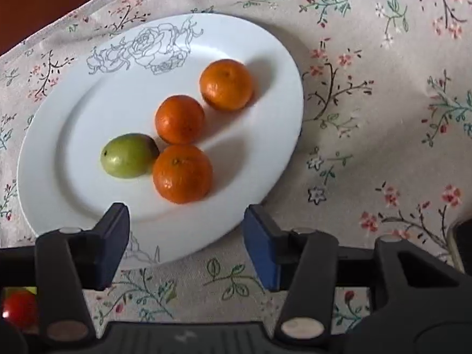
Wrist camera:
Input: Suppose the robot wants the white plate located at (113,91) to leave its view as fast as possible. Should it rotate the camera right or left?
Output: right
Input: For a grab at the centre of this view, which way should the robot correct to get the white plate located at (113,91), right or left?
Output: left
